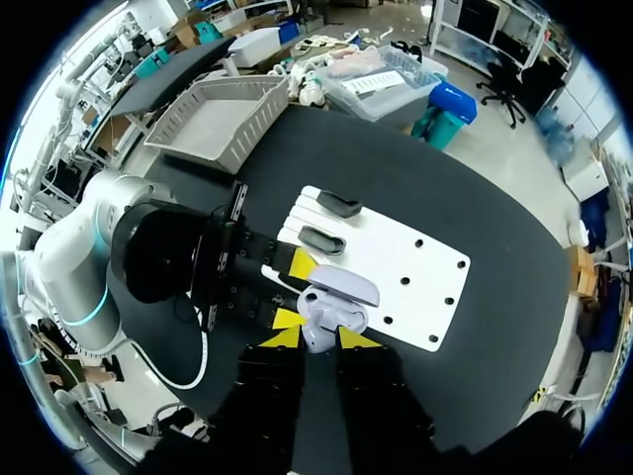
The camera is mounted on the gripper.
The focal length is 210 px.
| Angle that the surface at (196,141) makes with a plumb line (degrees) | 90 |
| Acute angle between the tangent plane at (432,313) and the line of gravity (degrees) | 89 |
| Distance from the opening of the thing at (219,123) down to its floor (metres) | 0.079 |
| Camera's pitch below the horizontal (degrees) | 73 |
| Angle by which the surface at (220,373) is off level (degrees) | 0 |
